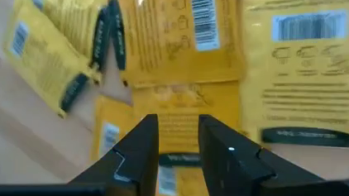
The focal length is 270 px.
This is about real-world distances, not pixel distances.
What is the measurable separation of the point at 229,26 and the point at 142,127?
7.5cm

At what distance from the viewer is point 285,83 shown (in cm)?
13.9

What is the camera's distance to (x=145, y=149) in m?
0.07

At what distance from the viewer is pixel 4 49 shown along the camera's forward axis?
20.9 cm

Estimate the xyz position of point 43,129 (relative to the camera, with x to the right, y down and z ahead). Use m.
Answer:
(-0.109, 0.026, 0.219)

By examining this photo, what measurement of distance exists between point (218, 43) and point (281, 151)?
0.223 ft

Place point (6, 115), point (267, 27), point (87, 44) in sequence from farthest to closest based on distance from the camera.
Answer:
point (6, 115), point (87, 44), point (267, 27)

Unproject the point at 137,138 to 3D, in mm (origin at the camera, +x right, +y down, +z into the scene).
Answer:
(-11, 12, 82)

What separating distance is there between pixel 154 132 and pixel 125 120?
97 mm

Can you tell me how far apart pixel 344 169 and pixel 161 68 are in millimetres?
109

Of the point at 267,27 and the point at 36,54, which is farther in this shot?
the point at 36,54

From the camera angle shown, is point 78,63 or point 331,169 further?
point 78,63

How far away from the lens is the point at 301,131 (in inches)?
5.66

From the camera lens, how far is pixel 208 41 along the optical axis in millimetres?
142

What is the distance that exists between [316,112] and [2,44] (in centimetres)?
22.5

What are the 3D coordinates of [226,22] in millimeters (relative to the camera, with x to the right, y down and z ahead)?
(26, -38, 137)

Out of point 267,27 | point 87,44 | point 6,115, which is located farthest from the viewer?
point 6,115

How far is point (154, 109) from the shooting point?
166mm

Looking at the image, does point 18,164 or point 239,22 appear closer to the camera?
point 239,22

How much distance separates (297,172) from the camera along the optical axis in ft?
0.22

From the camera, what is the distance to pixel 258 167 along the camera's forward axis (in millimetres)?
67

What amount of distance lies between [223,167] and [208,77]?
7.4cm

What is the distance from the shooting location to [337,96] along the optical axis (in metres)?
0.13
